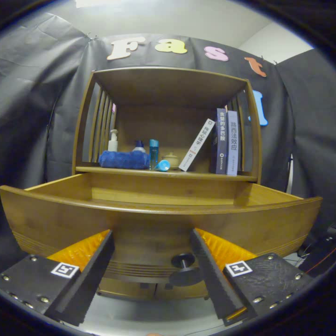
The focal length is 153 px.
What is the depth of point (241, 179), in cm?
38.6
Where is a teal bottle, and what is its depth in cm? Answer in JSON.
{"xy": [154, 153], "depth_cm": 64.8}
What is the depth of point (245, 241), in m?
0.145
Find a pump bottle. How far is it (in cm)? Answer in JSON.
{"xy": [113, 139], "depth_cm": 64.4}
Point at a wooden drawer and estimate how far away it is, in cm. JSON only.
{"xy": [62, 219], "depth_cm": 13.9}
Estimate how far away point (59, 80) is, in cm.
60.0
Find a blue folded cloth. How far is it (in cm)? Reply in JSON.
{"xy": [124, 159], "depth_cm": 48.1}
